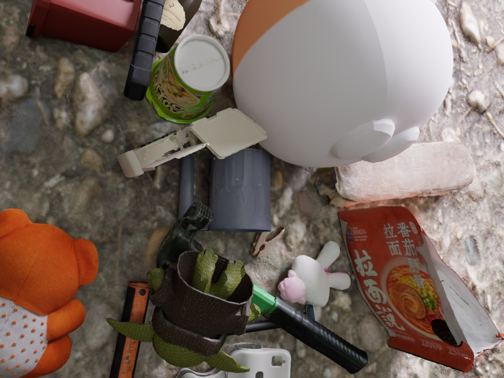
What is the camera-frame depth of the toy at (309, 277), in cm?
68.4
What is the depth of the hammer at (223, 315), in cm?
61.9
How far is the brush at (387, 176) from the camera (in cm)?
74.1
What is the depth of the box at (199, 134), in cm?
56.6
